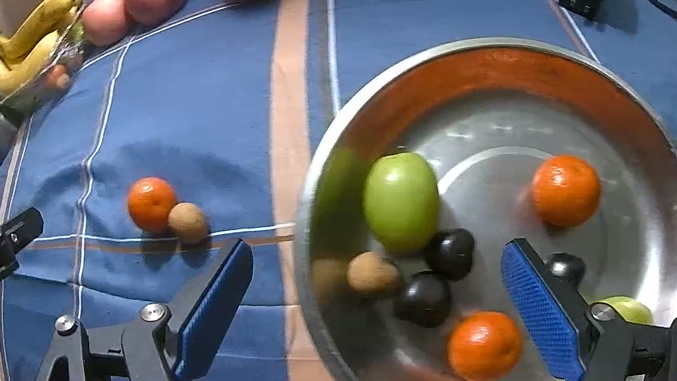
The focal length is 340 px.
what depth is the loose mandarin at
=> 18.3 centimeters
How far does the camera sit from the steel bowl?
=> 16.1 centimeters
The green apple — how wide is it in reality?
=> 3.9 centimeters
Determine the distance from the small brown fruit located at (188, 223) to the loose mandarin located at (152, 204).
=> 3.1 centimeters
